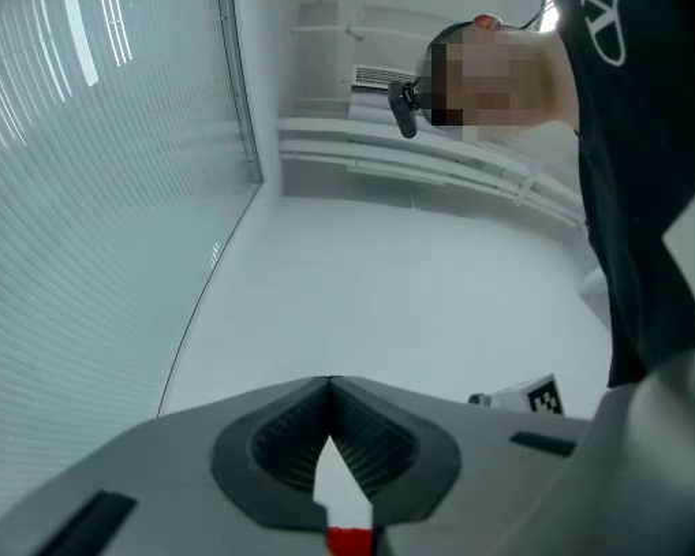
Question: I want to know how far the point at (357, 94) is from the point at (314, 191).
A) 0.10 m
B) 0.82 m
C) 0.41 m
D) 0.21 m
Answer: B

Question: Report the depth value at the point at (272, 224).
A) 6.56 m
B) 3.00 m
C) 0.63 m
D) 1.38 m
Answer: D

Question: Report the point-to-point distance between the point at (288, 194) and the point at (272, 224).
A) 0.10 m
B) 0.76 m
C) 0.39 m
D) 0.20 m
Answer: C

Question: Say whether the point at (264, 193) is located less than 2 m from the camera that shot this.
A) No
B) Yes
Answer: B

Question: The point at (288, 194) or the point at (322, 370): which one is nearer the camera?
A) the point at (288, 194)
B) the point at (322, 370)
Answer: B

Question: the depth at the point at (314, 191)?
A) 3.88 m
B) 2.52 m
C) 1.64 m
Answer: C

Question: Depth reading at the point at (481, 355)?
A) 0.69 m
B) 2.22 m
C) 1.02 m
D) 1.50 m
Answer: C

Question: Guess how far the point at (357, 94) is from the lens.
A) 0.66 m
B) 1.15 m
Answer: B

